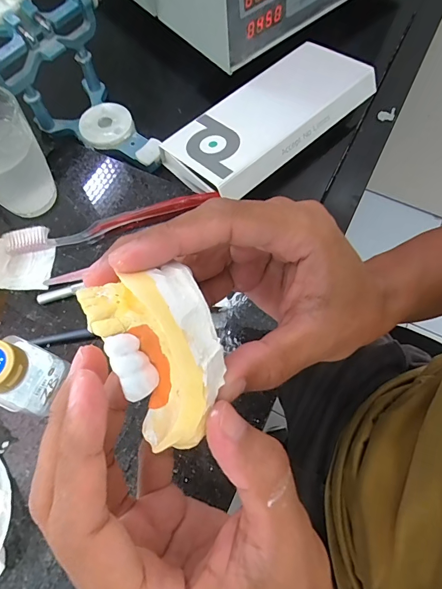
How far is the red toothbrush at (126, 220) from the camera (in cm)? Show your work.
Edge pixels: (4, 240), (218, 196)
Real size across the line of sight ≈ 19.3 cm
Size in pixels = √((218 − 4)² + (240 − 196)²) = 218 px
Focal length ≈ 370 px
Distance from the camera = focal length × real size / size in pixels = 370 × 19.3 / 218 = 32.8 cm
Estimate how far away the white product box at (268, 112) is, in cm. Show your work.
Edge pixels: (183, 182), (356, 60)
Real size across the line of sight ≈ 21.2 cm
Size in pixels = √((356 − 183)² + (182 − 60)²) = 212 px
Distance from the camera = focal length × real size / size in pixels = 370 × 21.2 / 212 = 37.0 cm
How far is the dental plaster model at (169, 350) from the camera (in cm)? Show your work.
Edge pixels: (125, 274), (193, 448)
Real size across the line of sight ≈ 6.4 cm
Size in pixels = √((193 − 125)² + (448 − 274)²) = 187 px
Distance from the camera = focal length × real size / size in pixels = 370 × 6.4 / 187 = 12.7 cm
